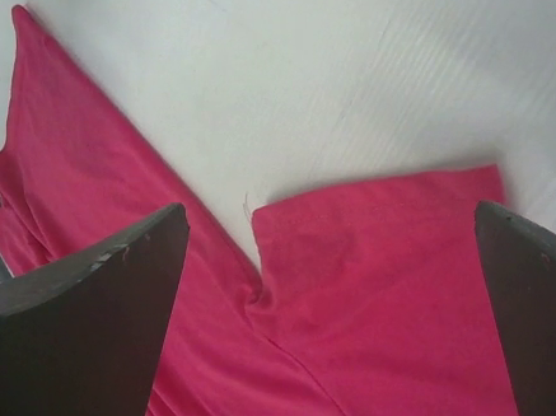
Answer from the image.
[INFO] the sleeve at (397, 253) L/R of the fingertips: right
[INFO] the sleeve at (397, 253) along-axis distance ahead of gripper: 1.4 inches
